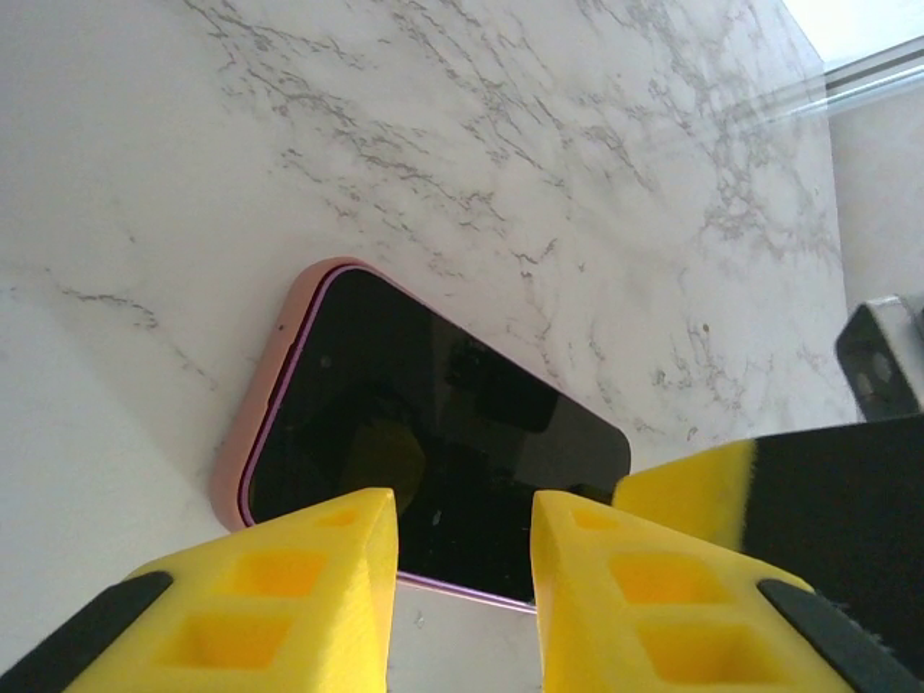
**Question:** Quick sanity check: is the pink phone case at [241, 446] closer than 0.09 meters to the end effector tips? Write 1 for yes and 0 for no.
**Answer:** 1

